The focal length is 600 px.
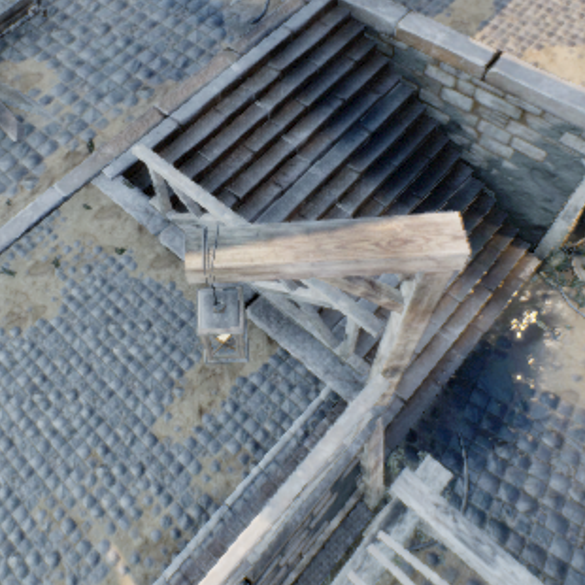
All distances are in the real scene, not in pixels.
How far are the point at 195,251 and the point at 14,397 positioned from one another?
372 centimetres

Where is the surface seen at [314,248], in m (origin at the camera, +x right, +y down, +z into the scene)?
(0.10, -0.26, 3.32)

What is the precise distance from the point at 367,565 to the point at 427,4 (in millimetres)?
7169

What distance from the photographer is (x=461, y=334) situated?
9.77m

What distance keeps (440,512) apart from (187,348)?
269cm

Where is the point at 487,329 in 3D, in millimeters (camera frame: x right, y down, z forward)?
(2837, 465, 9823)

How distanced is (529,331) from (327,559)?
14.9 feet

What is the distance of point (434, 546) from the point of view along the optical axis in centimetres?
871

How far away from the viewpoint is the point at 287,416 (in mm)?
5987

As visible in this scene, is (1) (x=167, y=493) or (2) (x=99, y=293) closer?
(1) (x=167, y=493)

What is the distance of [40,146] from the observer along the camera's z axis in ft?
24.1

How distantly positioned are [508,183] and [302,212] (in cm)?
328

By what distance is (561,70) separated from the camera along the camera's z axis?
8017 mm

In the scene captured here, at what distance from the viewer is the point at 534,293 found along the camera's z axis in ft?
33.8

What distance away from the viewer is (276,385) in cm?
611

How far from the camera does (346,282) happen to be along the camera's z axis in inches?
147

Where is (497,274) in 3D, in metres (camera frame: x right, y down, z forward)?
(3.08, -0.36, 10.02)

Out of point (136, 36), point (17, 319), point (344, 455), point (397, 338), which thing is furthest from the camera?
point (136, 36)

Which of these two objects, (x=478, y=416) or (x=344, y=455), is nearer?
(x=344, y=455)

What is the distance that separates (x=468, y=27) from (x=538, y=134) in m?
1.74

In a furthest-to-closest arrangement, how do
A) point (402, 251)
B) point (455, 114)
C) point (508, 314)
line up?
1. point (508, 314)
2. point (455, 114)
3. point (402, 251)

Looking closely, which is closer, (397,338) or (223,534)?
(397,338)

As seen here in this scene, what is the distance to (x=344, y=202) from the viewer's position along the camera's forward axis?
8772 mm
